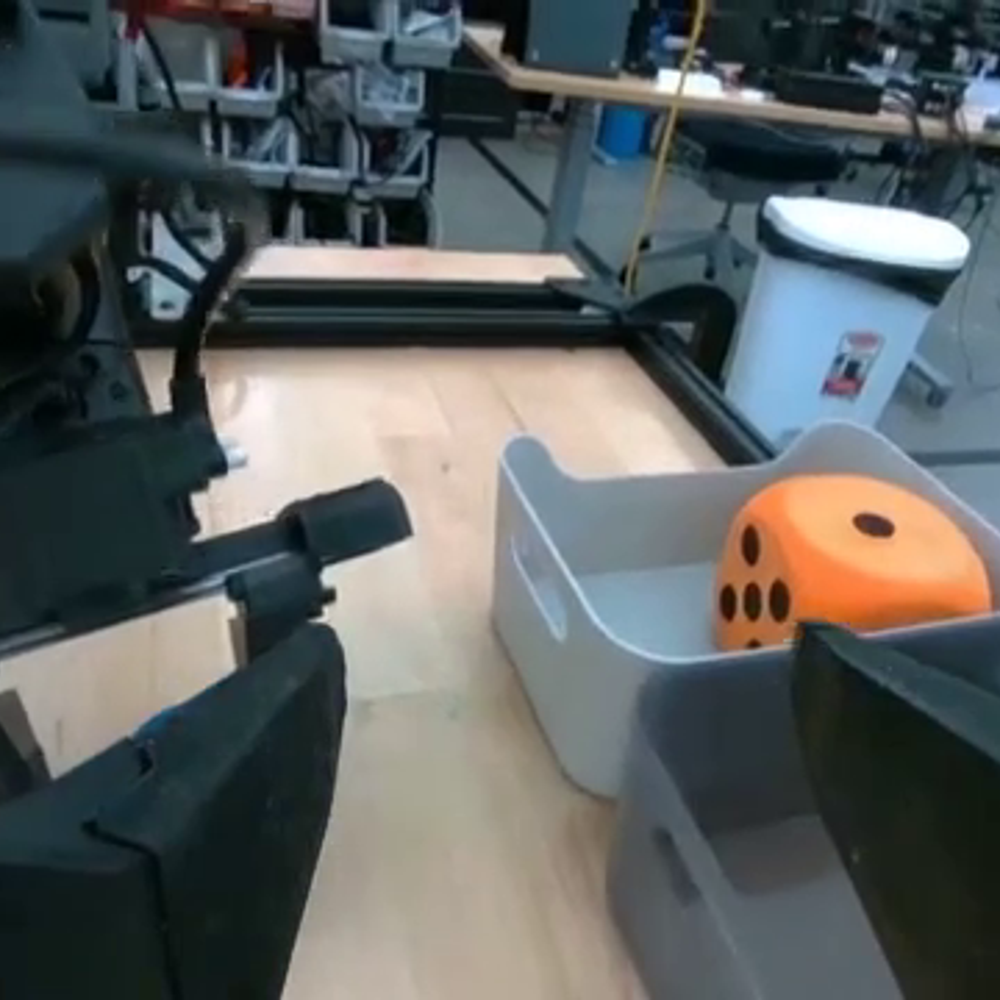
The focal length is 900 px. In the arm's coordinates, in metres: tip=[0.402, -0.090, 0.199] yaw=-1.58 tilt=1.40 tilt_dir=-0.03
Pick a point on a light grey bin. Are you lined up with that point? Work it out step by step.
Light grey bin: at (612, 543)
Spot straight below the gripper: below the picture
Error right in the picture ≈ 0.071 m
Error up in the picture ≈ 0.272 m
Picture right, in the arm's axes = (cos(yaw), sin(yaw)) = (cos(-1.58), sin(-1.58)) = (-0.009, -1.000)
Picture up, in the arm's axes = (-sin(yaw), cos(yaw)) = (1.000, -0.009)
Move = error right * picture right + error up * picture up = 0.071 * (-0.009, -1.000) + 0.272 * (1.000, -0.009) = (0.271, -0.073) m
New position = tip + move = (0.402, -0.090) + (0.271, -0.073) = (0.673, -0.163) m
Length of the move = sqrt(0.271^2 + (-0.073)^2) = 0.281 m
Lined up (within 0.02 m)? 0.281 >= 0.02, so no
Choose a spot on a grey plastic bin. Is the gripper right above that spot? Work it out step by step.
Grey plastic bin: at (740, 918)
Spot straight below the gripper: below the picture
Error right in the picture ≈ 0.069 m
Error up in the picture ≈ 0.053 m
Picture right, in the arm's axes = (cos(yaw), sin(yaw)) = (cos(-1.58), sin(-1.58)) = (-0.009, -1.000)
Picture up, in the arm's axes = (-sin(yaw), cos(yaw)) = (1.000, -0.009)
Move = error right * picture right + error up * picture up = 0.069 * (-0.009, -1.000) + 0.053 * (1.000, -0.009) = (0.052, -0.069) m
New position = tip + move = (0.402, -0.090) + (0.052, -0.069) = (0.454, -0.159) m
Length of the move = sqrt(0.052^2 + (-0.069)^2) = 0.086 m
Lined up (within 0.02 m)? 0.086 >= 0.02, so no
